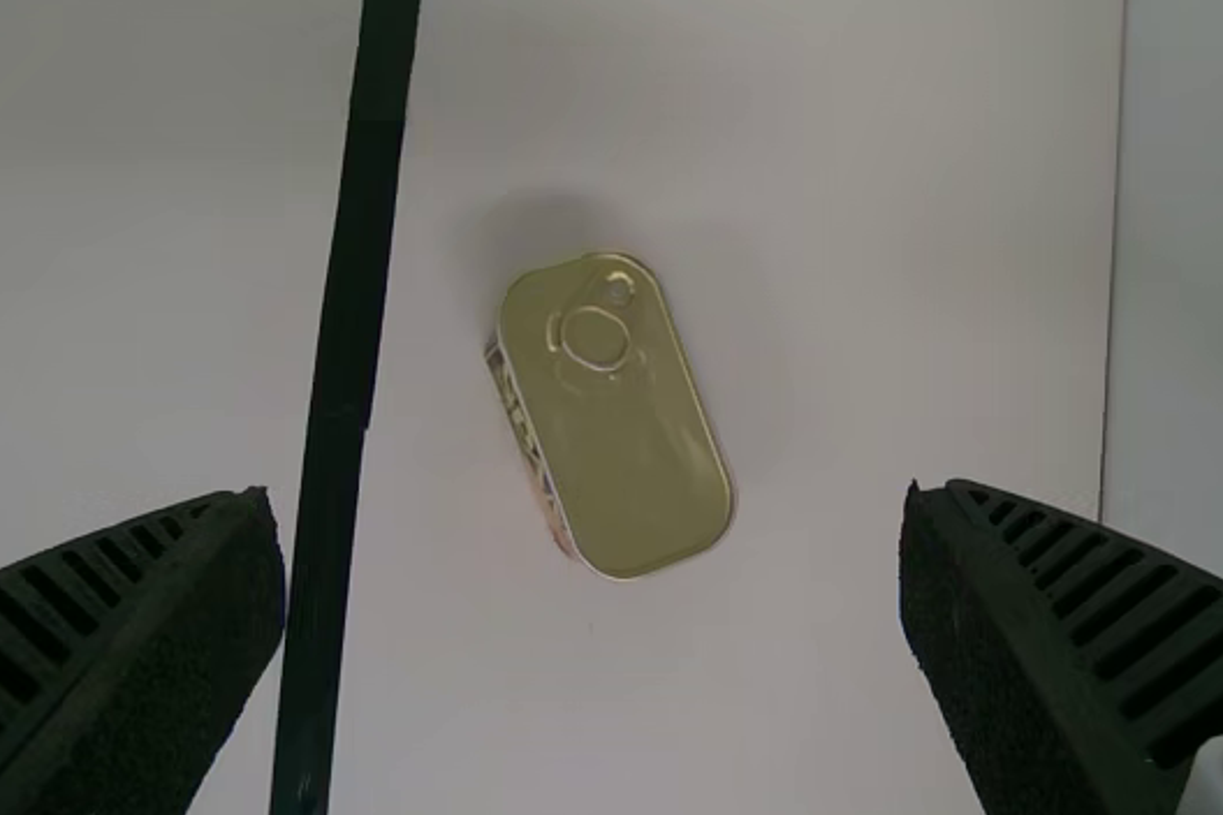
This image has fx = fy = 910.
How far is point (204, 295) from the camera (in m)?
0.296
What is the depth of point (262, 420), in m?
0.299
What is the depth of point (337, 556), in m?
0.303
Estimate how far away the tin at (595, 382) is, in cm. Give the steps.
True size ≈ 9.9 cm
Opposite edges: (552, 266), (664, 567)
Apparent size = √((664 - 552)² + (567 - 266)²) = 321 px
Distance from the camera = focal length × true size / apparent size = 910 × 9.9 / 321 = 28.1 cm
